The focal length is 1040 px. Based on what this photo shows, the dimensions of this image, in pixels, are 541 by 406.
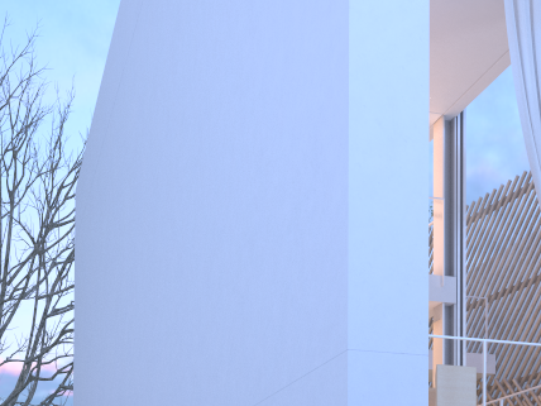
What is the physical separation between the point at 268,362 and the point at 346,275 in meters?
0.67

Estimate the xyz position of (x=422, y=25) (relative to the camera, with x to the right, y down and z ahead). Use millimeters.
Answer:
(346, -375, 2571)

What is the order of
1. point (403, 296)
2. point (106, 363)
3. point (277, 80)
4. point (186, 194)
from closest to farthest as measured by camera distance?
1. point (403, 296)
2. point (277, 80)
3. point (186, 194)
4. point (106, 363)

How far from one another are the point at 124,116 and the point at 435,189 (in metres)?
1.95

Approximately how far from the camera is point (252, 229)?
10.7 ft

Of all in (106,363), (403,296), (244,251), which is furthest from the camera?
(106,363)

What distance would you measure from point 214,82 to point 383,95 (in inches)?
62.2

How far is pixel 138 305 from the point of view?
560 centimetres

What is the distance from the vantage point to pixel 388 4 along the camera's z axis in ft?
8.40

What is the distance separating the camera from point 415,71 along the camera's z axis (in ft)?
8.30

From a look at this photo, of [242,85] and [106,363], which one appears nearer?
[242,85]

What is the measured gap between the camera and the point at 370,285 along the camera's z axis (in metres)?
2.34

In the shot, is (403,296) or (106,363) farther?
(106,363)

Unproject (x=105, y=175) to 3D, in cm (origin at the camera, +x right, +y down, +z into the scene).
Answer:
(-111, -15, 756)

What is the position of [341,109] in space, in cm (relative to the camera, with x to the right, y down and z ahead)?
(16, -19, 251)

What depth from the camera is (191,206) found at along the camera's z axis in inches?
168

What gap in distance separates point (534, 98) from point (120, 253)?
266 cm

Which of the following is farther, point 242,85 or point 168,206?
point 168,206

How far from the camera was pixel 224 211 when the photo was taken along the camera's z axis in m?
3.66

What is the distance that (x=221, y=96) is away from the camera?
151 inches

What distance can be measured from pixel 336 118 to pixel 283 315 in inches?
22.0

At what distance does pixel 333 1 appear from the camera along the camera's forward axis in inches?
105

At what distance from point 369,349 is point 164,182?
110 inches
